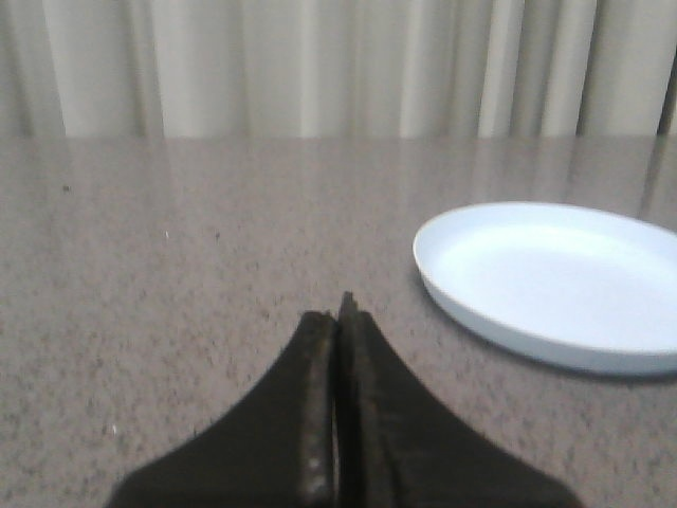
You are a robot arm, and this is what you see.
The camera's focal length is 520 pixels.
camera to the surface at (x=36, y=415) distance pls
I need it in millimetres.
222 mm
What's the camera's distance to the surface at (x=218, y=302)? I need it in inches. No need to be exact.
12 in
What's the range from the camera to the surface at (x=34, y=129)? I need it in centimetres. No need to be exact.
71 cm
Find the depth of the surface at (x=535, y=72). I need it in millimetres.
693 mm
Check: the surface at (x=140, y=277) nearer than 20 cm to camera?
no
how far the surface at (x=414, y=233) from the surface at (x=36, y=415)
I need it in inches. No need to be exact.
11 in
